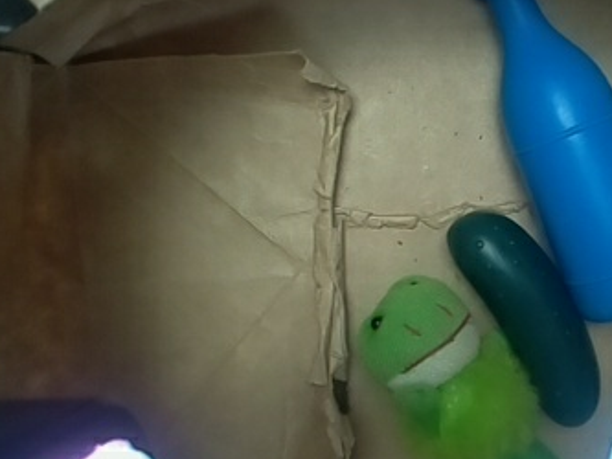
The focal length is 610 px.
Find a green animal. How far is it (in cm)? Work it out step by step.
Position in the image: (467, 401)
Edge pixels: (406, 430), (521, 366)
Span in pixels = √((521 − 406)² + (430 − 366)²) = 132 px
Real span ≈ 3.8 cm
Depth = focal length × real span / span in pixels = 610 × 3.8 / 132 = 17.6 cm
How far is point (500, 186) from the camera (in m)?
0.193
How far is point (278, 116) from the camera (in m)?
0.193
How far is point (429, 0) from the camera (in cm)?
18.8
